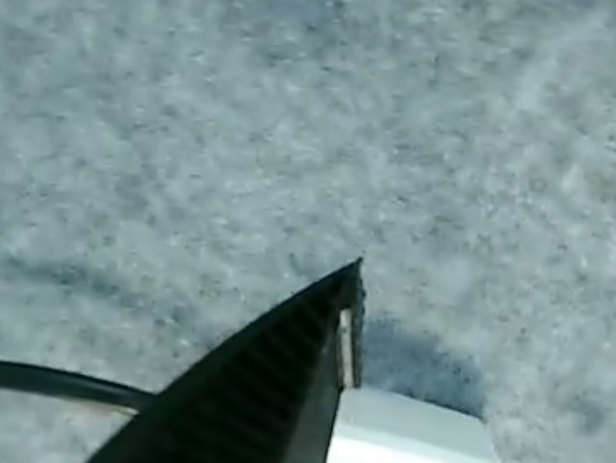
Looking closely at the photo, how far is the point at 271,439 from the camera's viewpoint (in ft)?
0.33

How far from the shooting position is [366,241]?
178 millimetres

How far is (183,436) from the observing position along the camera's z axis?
0.319ft

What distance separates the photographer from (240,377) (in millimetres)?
109
